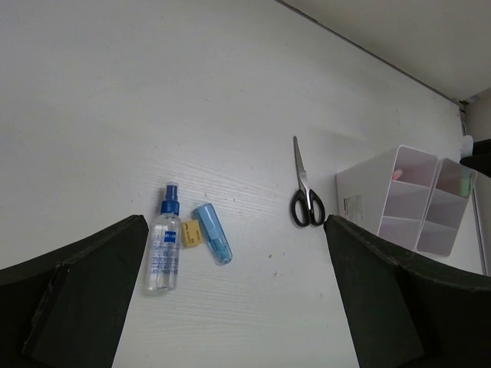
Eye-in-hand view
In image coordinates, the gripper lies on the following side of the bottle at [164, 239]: right.
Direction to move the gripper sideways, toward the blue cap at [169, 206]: left.
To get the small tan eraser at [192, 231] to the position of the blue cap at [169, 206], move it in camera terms 2cm to the left, 3cm up and 2cm back.
